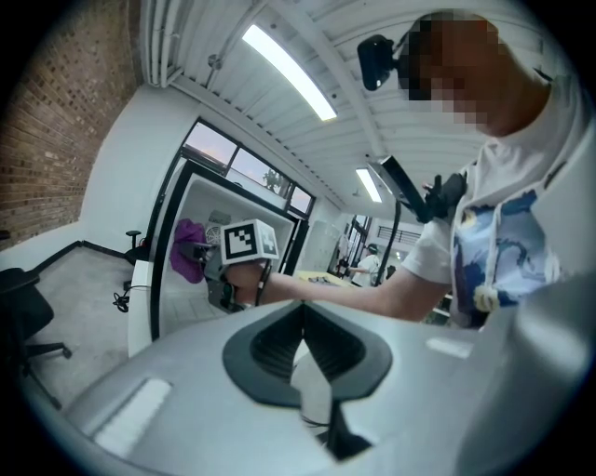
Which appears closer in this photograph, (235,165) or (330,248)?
(235,165)

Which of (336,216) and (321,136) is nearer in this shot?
(321,136)

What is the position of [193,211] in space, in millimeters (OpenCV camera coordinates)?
(-323, -69, 373)

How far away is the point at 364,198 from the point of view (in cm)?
328.0

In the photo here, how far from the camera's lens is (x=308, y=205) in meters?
3.665

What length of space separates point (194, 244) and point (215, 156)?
2.419 m

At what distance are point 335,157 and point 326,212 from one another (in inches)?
68.94

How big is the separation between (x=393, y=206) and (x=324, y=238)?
184.1cm

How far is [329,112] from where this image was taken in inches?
40.73

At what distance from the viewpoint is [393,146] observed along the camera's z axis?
55.96 inches

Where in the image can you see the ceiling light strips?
(287, 70)

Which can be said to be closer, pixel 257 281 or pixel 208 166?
pixel 257 281

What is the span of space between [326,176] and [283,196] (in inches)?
41.02

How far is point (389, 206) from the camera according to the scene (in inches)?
122.27

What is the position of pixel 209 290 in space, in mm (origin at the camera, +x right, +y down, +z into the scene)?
(-156, 100, 216)

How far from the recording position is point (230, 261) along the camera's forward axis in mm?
198

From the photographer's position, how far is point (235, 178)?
225.1 cm

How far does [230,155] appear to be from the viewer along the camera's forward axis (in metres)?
2.079
